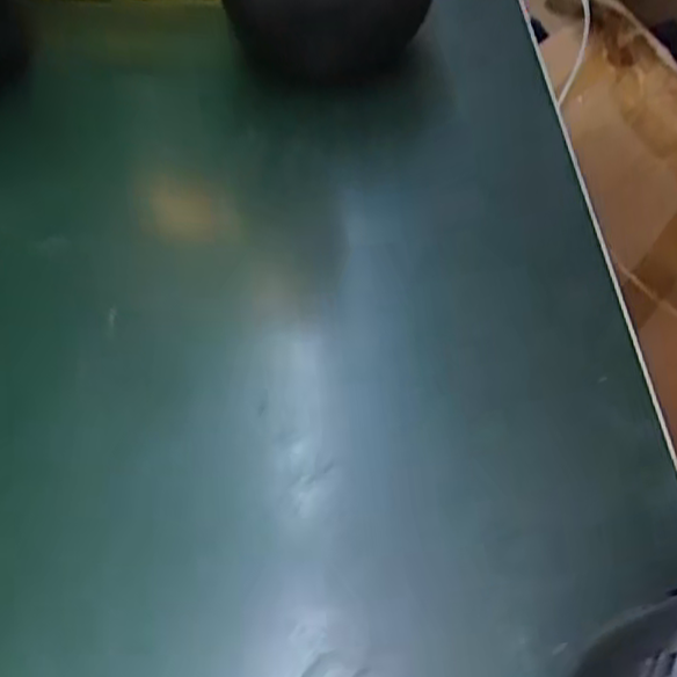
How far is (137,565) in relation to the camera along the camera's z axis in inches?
12.81

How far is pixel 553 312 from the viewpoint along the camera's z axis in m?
0.42

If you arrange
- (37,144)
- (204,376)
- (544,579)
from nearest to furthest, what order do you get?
1. (544,579)
2. (204,376)
3. (37,144)

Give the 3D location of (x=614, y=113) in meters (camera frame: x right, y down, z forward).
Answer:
(0.290, -0.232, 0.868)

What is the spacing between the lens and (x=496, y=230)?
454mm

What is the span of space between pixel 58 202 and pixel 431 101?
0.29 meters

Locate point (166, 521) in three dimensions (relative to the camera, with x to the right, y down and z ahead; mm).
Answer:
(-73, 78, 340)

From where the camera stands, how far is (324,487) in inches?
13.77

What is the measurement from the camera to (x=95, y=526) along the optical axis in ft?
1.13

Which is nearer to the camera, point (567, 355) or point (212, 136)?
point (567, 355)

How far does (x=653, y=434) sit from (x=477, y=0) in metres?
0.37

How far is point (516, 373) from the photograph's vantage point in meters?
0.40

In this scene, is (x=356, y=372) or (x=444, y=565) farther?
(x=356, y=372)

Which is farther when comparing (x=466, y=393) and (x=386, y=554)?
(x=466, y=393)

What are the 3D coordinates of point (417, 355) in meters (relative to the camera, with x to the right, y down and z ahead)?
(0.040, 0.009, 0.408)

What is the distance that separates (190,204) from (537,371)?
37.7 cm

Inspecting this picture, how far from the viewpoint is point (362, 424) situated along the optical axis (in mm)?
376

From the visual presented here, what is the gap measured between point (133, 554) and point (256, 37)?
0.36 m

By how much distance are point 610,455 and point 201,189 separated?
1.392 ft

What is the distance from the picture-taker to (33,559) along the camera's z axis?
1.101 ft

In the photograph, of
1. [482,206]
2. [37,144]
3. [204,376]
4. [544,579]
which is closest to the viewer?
[544,579]

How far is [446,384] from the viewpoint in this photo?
1.290 ft

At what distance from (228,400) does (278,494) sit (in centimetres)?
5.3
